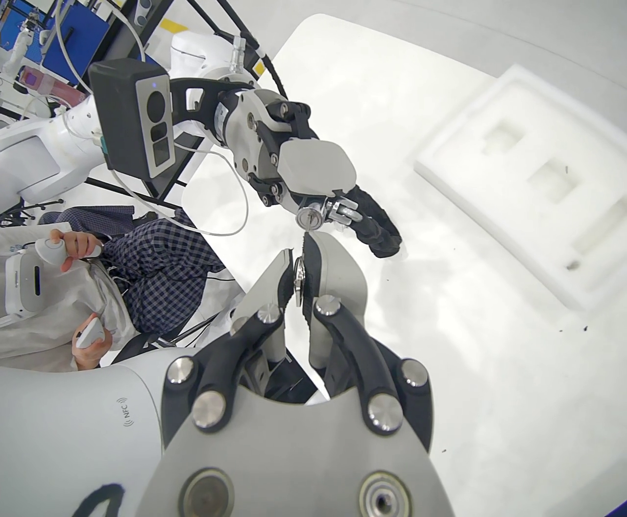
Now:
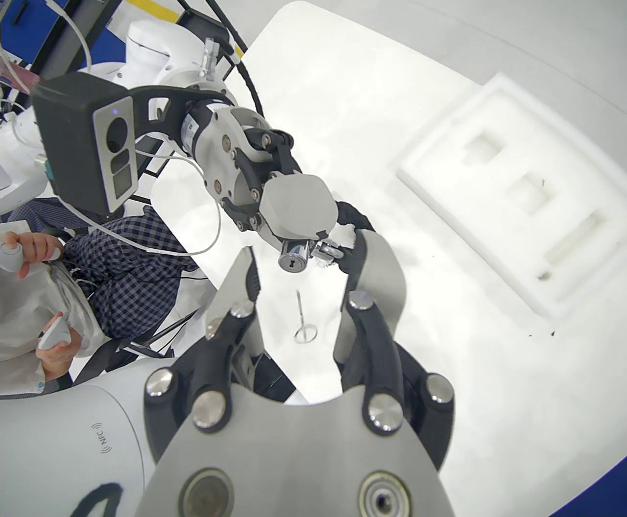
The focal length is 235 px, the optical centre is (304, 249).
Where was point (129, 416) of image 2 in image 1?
[152, 395]
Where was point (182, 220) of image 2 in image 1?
[211, 218]
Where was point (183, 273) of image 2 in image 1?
[209, 274]
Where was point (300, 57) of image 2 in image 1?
[319, 65]
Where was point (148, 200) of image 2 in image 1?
[178, 207]
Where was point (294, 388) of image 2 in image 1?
[315, 389]
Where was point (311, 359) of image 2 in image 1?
hidden
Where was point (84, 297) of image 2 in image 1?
[119, 293]
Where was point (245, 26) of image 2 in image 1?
[269, 45]
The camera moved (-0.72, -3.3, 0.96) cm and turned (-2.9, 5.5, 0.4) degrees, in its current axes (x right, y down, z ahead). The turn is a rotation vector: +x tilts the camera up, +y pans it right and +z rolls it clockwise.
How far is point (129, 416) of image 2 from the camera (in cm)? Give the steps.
Same point in image 1: (152, 395)
Lens distortion: too large to triangulate
Estimated depth ≈ 30.2 cm
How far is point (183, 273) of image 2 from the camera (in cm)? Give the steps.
Same point in image 1: (209, 274)
Lens distortion: small
With the camera's turn undone = (209, 274) rotated by (2.9, -5.5, -0.4) degrees = (182, 264)
Parallax in y = 264 − 273 = -9 px, too small to triangulate
Estimated depth ≈ 79.0 cm
